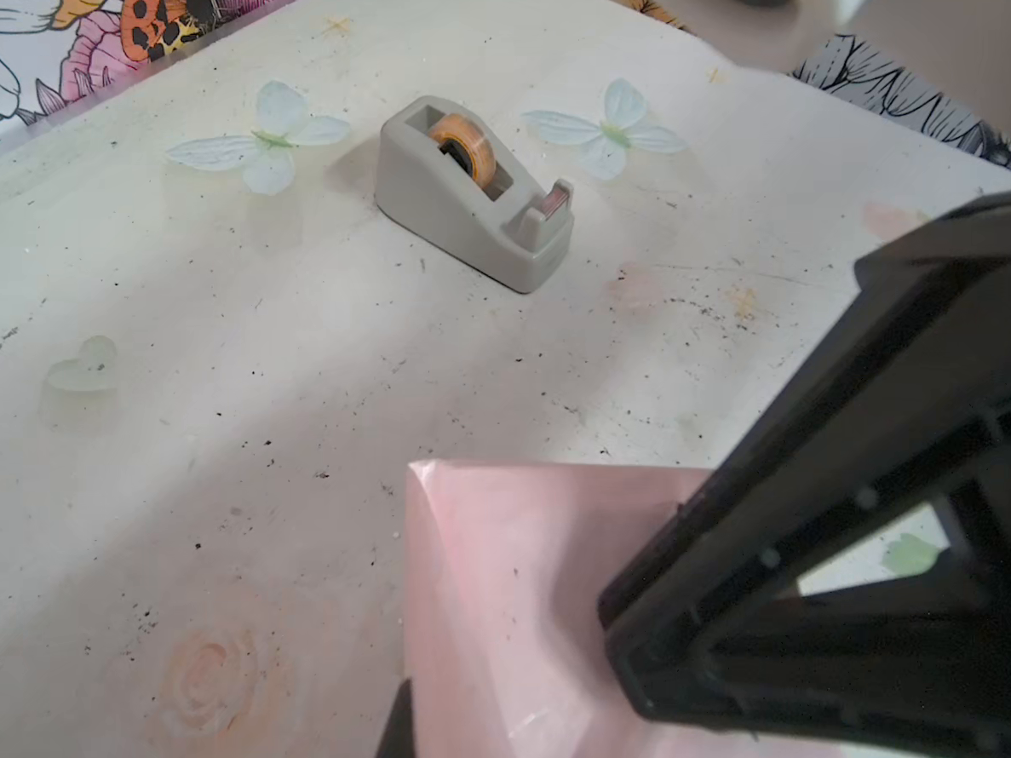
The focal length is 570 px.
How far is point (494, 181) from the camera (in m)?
0.324
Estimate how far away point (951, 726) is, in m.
0.079
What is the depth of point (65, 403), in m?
0.276
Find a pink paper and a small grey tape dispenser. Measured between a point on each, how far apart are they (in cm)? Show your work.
Pink paper: at (530, 519), depth: about 12.0 cm
Small grey tape dispenser: at (501, 227), depth: about 31.6 cm
Gap across the image: about 10.8 cm
Depth gap = 31.6 - 12.0 = 19.6 cm
Total distance = sqrt(gap across the image^2 + depth gap^2) = sqrt(10.8^2 + 19.6^2) = 22.4 cm
